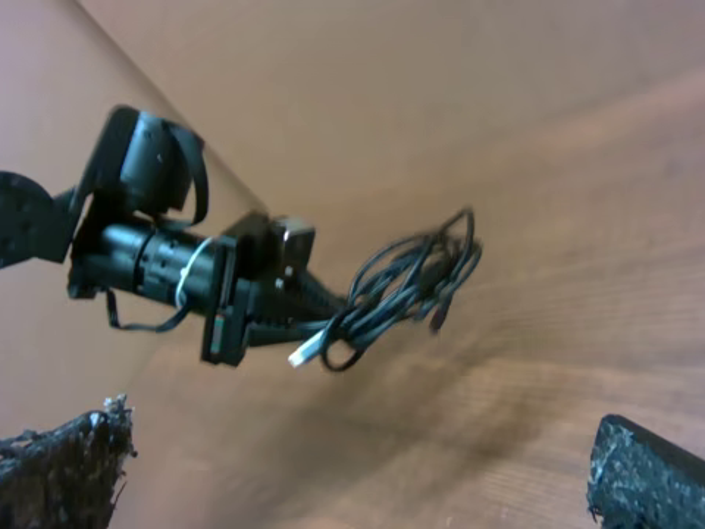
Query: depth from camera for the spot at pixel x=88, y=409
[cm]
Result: roughly 91 cm
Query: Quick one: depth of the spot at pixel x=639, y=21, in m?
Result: roughly 0.50 m
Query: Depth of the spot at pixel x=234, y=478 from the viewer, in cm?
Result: roughly 53 cm
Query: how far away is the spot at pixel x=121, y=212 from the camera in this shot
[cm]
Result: roughly 33 cm
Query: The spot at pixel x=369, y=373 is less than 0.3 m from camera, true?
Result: no
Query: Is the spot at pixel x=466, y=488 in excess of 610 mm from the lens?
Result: no
